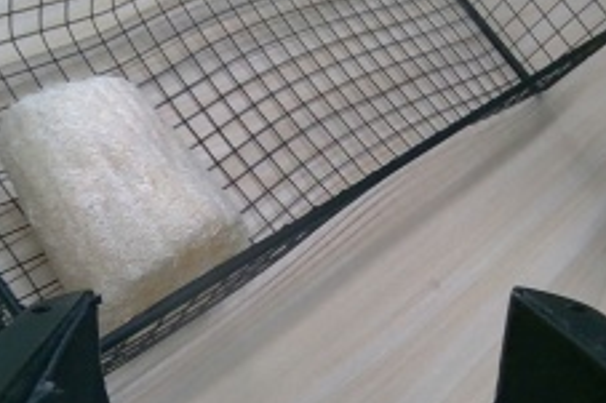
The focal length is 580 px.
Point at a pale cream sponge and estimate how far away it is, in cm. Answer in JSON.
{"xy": [134, 214], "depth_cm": 17.3}
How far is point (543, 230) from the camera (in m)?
0.335
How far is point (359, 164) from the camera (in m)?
0.301
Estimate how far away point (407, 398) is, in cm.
26.3
